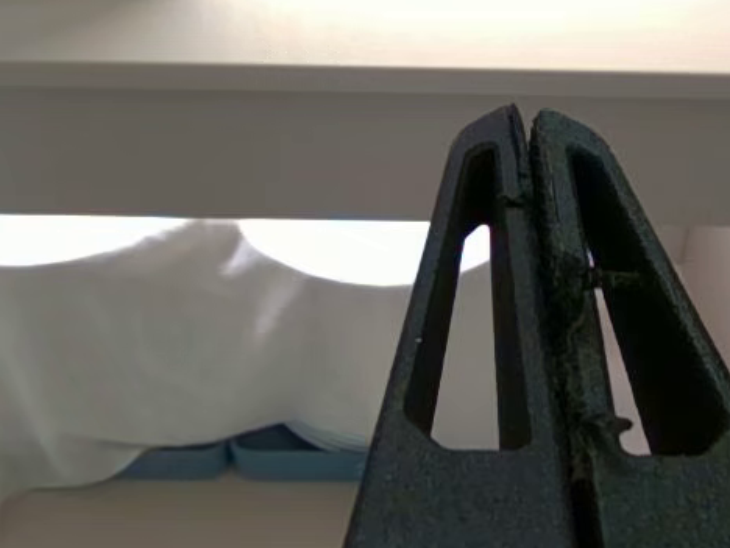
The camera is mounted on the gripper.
Distance (the spot at pixel 58,142, the table seen at 535,22) (cm): 22.7
Distance (the spot at pixel 42,320, the spot at pixel 378,77) (cm): 39.6
Distance (the spot at pixel 251,127, the spot at pixel 234,147) (cm): 1.5
Distance (the spot at pixel 222,258, the spot at pixel 150,85) (cm): 27.9
depth at the spot at pixel 150,85 (cm): 44.4
